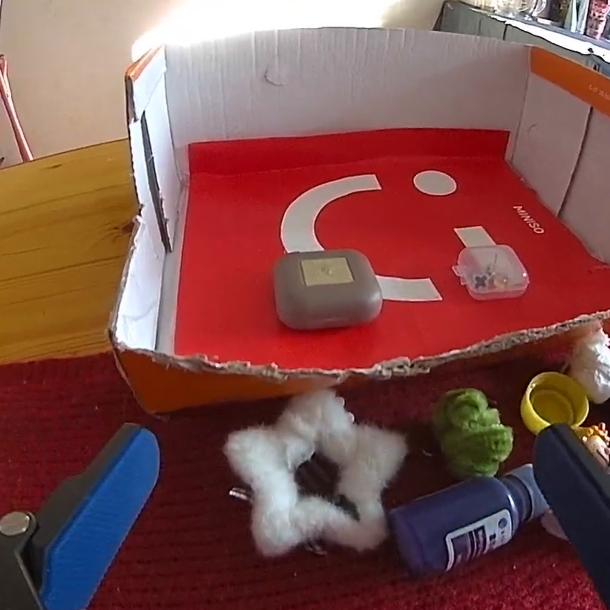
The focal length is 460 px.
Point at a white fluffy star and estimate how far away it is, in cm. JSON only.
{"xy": [318, 477], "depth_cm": 16.0}
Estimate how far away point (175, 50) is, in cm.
25.2
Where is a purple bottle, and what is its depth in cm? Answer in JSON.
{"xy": [467, 522], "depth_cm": 13.3}
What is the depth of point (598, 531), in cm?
7.0
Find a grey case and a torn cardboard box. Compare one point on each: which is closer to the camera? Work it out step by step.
Grey case: at (327, 290), depth ≈ 21.0 cm
Torn cardboard box: at (344, 95), depth ≈ 31.0 cm
Comparison: 21.0 < 31.0
Answer: grey case
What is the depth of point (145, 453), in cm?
9.7
